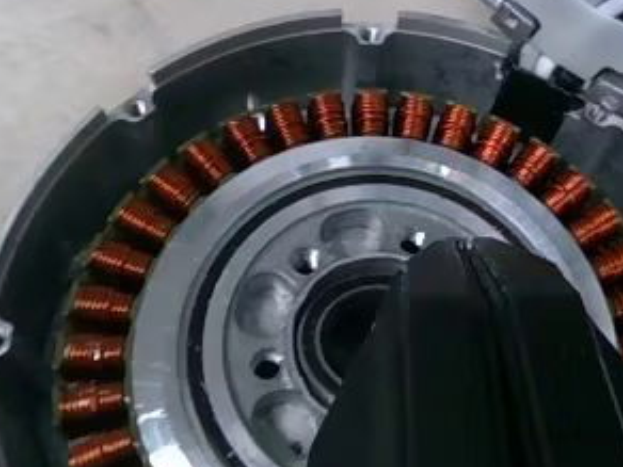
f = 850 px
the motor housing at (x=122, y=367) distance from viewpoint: 105 mm
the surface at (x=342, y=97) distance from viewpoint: 123 mm
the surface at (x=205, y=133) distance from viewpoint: 119 mm
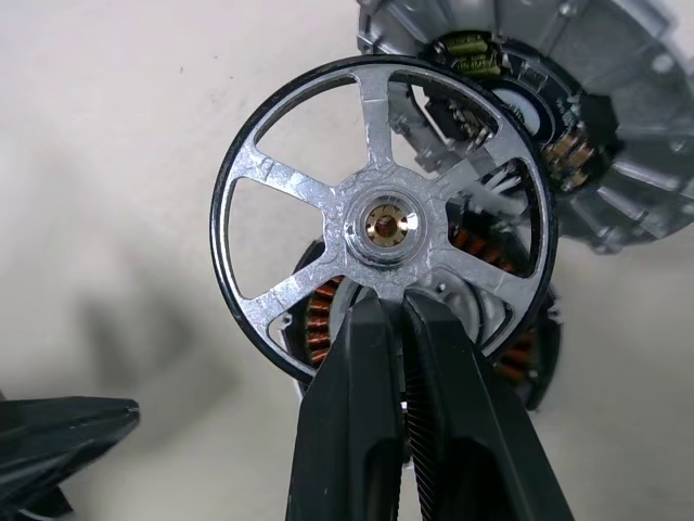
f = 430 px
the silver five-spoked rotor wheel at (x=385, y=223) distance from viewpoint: 96 mm
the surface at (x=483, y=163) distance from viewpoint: 96 mm
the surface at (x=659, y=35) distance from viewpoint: 66 mm
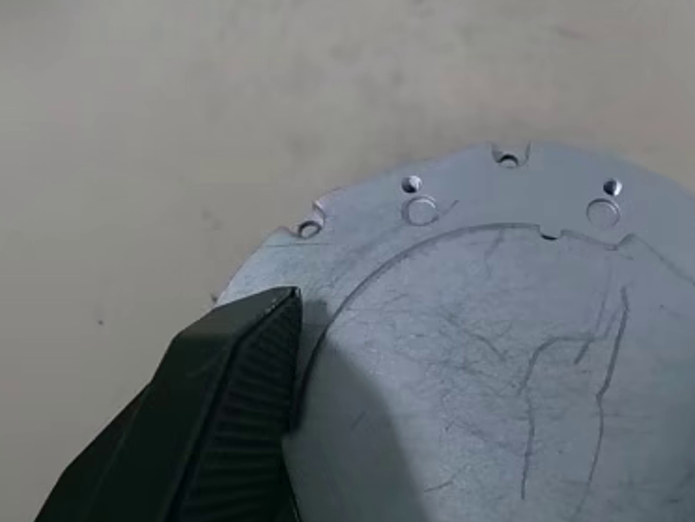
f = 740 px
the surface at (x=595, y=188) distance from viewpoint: 101 mm
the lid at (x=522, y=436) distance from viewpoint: 88 mm
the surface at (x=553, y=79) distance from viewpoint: 153 mm
